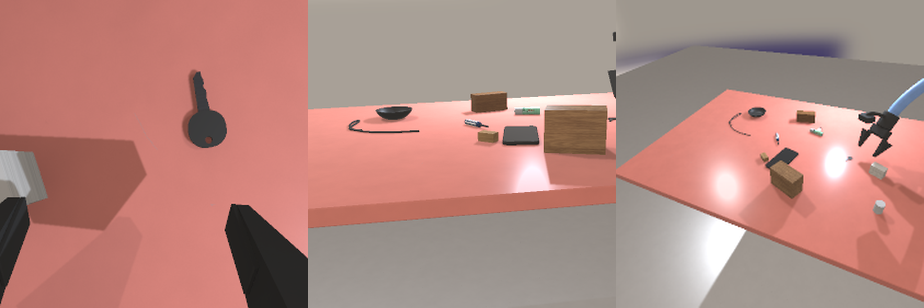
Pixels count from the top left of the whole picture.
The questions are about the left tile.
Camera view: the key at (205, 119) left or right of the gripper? From what I can see, right.
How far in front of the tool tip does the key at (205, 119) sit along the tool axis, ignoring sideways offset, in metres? I'd say 0.065 metres.
